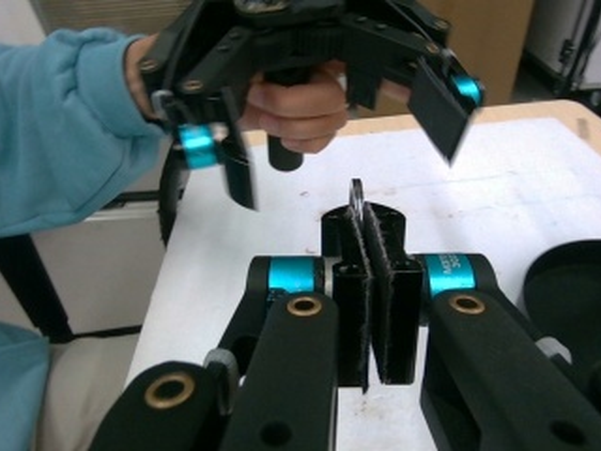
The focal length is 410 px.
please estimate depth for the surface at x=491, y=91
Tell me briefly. Looks like 1.918 m.
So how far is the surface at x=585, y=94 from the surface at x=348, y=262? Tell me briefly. That's roughly 2.084 m.
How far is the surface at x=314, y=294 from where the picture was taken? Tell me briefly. That's 0.073 m.
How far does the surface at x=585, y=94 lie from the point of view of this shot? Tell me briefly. About 1.684 m.
